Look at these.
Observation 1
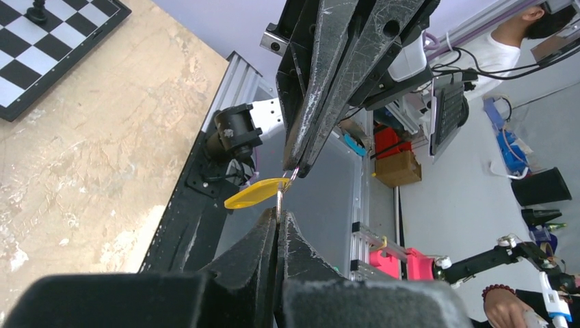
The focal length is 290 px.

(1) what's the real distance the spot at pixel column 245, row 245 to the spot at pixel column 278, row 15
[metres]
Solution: 0.69 m.
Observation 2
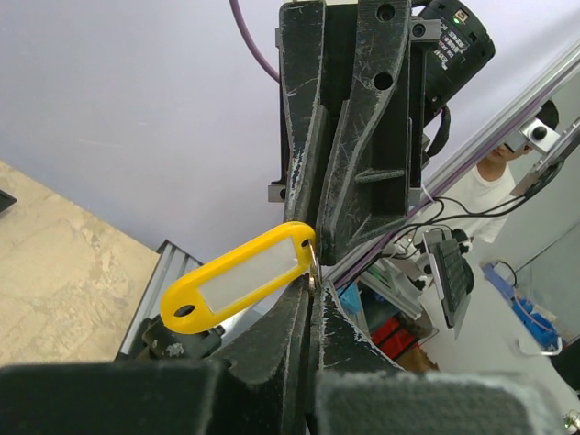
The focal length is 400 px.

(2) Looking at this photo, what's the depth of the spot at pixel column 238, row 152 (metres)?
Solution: 0.71 m.
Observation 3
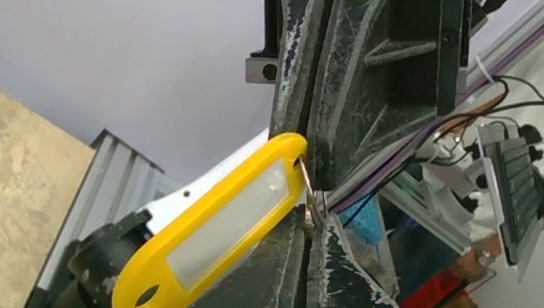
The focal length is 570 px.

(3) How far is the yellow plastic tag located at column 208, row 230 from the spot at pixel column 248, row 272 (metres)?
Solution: 0.03 m.
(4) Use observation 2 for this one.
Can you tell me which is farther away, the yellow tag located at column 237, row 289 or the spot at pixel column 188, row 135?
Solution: The spot at pixel column 188, row 135.
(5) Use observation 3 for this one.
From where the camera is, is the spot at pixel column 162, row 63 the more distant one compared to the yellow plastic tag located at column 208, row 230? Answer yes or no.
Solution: Yes.
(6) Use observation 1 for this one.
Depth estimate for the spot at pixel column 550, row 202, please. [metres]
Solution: 2.07 m.
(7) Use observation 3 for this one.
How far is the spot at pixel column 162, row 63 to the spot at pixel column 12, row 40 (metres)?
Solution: 0.18 m.
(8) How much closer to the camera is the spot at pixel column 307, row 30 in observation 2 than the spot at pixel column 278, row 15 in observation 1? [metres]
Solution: 0.50 m.
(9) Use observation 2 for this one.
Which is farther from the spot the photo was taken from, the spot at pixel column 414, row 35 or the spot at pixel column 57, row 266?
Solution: The spot at pixel column 57, row 266.
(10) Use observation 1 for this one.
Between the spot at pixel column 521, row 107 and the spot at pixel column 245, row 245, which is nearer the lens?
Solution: The spot at pixel column 245, row 245.
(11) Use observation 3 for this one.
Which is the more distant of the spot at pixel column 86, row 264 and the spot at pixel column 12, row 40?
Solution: The spot at pixel column 12, row 40.
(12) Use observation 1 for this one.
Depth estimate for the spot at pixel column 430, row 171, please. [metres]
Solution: 2.74 m.
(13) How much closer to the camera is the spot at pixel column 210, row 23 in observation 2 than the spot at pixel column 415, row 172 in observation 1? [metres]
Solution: 2.10 m.
